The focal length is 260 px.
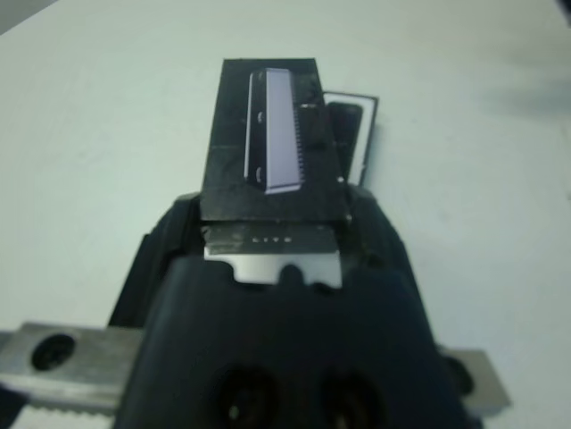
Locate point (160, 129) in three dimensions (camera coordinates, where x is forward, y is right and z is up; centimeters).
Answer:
(24.4, -10.4, 8.0)

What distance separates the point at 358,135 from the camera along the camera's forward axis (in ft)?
0.631

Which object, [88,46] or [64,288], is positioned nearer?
[64,288]

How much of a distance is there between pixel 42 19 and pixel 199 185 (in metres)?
0.530

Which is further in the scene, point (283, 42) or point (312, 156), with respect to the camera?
point (283, 42)

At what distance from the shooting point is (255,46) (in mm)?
314

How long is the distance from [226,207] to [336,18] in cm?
36.5

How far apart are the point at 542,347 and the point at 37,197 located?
0.347 meters

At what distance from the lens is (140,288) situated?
66 millimetres

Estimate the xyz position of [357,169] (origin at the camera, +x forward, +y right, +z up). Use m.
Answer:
(0.174, 0.056, 0.031)

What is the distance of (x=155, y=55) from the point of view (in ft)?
1.055

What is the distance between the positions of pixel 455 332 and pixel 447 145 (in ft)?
0.464

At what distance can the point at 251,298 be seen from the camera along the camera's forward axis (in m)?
0.051

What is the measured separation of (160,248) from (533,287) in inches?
7.63

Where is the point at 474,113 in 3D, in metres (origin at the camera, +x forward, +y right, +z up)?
(0.222, 0.172, 0.087)

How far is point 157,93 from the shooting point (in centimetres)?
27.6

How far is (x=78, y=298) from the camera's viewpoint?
0.527 ft

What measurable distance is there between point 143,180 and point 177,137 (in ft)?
0.171

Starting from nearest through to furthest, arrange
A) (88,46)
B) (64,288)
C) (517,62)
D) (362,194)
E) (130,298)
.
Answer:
1. (130,298)
2. (362,194)
3. (64,288)
4. (517,62)
5. (88,46)

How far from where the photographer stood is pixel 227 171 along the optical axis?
10.2 cm

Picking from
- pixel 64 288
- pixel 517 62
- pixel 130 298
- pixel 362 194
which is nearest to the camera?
pixel 130 298

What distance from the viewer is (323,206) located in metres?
0.093

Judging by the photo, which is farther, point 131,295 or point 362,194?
point 362,194
